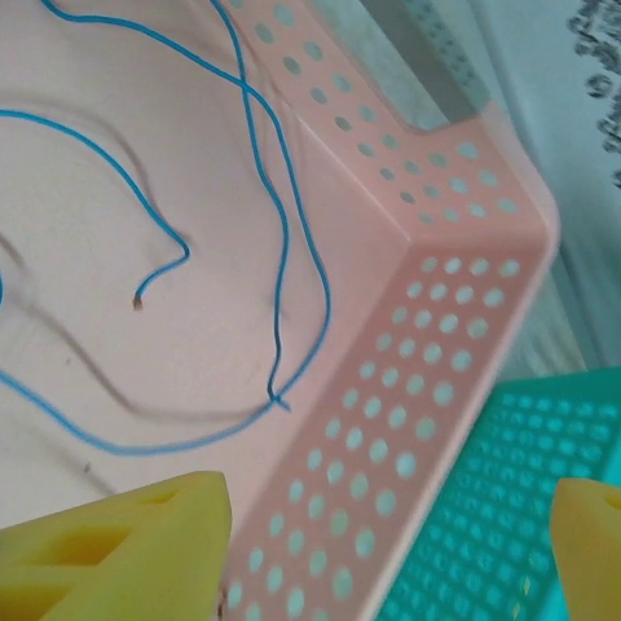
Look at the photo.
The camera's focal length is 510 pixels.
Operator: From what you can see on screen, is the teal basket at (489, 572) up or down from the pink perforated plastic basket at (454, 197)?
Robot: down
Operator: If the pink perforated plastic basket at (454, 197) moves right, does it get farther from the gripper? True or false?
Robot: true
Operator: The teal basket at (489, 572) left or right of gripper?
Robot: right
